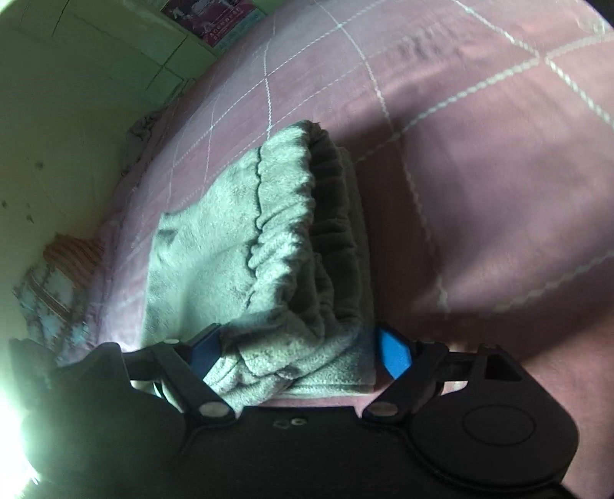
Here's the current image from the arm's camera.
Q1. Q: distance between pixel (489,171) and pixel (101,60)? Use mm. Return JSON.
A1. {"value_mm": 2291}

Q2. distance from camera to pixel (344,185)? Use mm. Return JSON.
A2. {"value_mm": 175}

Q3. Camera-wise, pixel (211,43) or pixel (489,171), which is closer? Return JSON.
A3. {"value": "pixel (489,171)"}

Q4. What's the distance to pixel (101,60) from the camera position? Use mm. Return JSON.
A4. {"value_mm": 1195}

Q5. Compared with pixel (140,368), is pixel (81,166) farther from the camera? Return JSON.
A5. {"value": true}

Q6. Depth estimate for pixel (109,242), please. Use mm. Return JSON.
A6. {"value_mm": 801}

